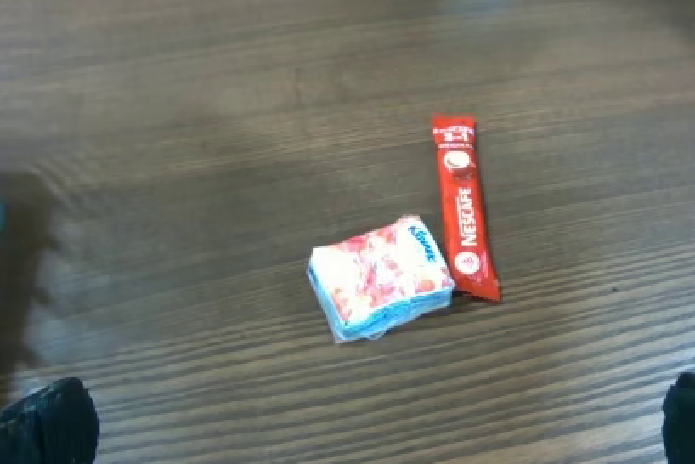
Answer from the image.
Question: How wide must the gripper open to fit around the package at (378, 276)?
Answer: Close to 7.1 cm.

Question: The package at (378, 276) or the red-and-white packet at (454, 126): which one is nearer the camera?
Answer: That would be the package.

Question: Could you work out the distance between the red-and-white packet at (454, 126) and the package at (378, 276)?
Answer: The distance is about 15.2 cm.

